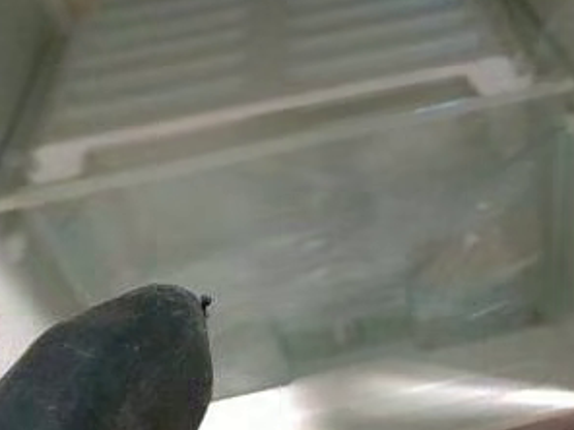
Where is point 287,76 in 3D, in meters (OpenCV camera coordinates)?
(0.002, -0.089, 0.528)

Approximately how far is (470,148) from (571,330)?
7.76 inches

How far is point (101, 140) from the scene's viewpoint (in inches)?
20.44

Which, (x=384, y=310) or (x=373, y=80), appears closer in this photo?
(x=373, y=80)

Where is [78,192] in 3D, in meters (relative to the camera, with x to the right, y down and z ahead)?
(-0.130, -0.013, 0.528)

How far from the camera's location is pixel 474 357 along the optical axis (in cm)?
62.5

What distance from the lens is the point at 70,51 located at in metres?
0.631

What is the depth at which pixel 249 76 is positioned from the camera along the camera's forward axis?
54.0 cm

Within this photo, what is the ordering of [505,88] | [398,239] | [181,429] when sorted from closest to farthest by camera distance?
[181,429], [505,88], [398,239]

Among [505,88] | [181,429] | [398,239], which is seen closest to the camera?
[181,429]

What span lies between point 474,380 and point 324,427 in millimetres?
125

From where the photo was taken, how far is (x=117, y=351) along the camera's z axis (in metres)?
0.078

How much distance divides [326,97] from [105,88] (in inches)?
6.40

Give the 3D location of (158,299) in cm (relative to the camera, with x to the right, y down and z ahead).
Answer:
(-1.4, 1.0, 9.3)

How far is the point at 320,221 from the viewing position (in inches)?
22.21

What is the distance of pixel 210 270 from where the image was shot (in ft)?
1.922

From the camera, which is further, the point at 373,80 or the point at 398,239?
the point at 398,239

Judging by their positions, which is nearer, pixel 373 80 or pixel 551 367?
pixel 373 80

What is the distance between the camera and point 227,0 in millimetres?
639

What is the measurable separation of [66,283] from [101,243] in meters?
0.045

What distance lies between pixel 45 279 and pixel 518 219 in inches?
13.32

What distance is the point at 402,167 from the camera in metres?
0.535

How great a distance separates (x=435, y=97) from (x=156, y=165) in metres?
0.183
